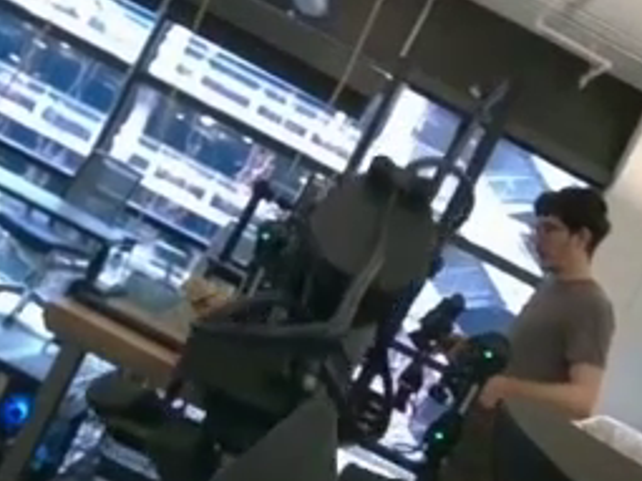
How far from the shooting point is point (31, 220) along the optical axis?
14.065 feet

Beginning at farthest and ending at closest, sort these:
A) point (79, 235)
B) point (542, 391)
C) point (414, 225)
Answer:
point (79, 235)
point (542, 391)
point (414, 225)

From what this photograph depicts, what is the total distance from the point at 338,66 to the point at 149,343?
3016 millimetres

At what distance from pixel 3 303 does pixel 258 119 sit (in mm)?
1685

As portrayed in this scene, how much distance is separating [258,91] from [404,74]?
841mm

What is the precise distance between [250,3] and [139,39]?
641mm

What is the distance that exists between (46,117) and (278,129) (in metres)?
1.25

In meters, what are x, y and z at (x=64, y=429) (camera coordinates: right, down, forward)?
(-0.768, 0.568, 2.438)

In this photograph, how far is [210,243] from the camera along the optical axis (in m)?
4.47

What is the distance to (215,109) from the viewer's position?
14.851 feet

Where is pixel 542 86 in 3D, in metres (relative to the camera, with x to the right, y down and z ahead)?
(1.286, -0.885, 4.742)

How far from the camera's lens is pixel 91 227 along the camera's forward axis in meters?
4.14

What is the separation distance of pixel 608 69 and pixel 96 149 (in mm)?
2888

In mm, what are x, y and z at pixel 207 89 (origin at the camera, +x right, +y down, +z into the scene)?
(-614, -817, 4543)

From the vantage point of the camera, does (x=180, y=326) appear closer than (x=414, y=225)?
No

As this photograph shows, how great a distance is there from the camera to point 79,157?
4504mm

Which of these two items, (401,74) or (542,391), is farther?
(401,74)

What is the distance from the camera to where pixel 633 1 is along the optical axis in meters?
4.05

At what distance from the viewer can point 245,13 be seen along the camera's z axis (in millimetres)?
4646

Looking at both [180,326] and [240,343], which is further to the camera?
[180,326]

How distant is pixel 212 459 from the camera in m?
0.41

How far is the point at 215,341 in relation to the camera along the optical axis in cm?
38.9

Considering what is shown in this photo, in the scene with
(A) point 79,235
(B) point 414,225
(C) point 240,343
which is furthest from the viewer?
(A) point 79,235
